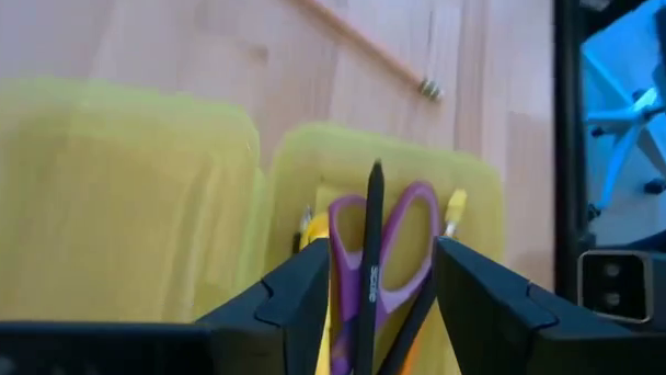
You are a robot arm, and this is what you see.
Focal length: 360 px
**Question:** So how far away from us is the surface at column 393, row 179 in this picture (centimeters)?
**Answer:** approx. 23.6 cm

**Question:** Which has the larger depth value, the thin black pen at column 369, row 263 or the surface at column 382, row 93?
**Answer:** the surface at column 382, row 93

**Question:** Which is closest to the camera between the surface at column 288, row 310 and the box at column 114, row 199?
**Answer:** the surface at column 288, row 310

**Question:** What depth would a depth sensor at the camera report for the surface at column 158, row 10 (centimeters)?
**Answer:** approx. 22.4 cm

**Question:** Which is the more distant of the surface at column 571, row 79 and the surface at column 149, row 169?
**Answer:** the surface at column 571, row 79

